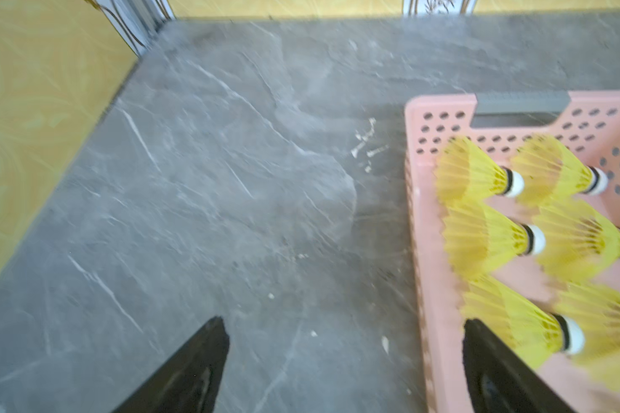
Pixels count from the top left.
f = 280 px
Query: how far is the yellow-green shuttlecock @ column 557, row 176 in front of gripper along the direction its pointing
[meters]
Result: 0.163 m forward.
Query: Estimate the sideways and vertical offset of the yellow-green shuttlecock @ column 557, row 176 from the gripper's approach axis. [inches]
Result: It's 7.7 in right and 1.1 in down.
